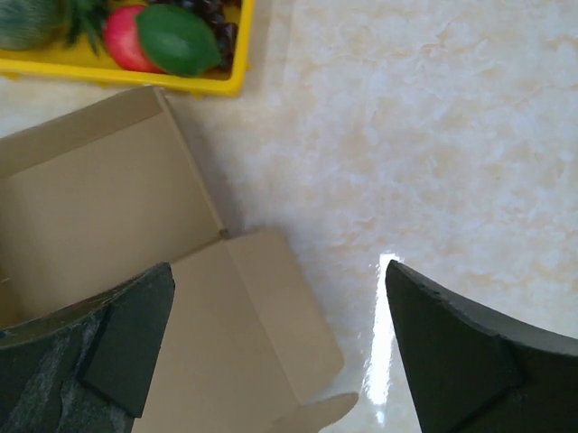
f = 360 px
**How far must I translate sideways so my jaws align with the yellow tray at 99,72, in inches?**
left 8.2 in

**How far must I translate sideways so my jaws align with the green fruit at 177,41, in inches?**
left 4.1 in

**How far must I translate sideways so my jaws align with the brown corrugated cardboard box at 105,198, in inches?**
left 8.8 in

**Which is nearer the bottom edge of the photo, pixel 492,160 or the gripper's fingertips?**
the gripper's fingertips

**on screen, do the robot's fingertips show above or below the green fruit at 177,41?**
below

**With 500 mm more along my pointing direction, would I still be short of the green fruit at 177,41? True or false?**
false

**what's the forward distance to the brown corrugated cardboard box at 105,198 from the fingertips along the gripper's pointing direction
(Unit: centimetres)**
22.1 cm

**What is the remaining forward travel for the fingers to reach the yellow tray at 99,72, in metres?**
0.300 m

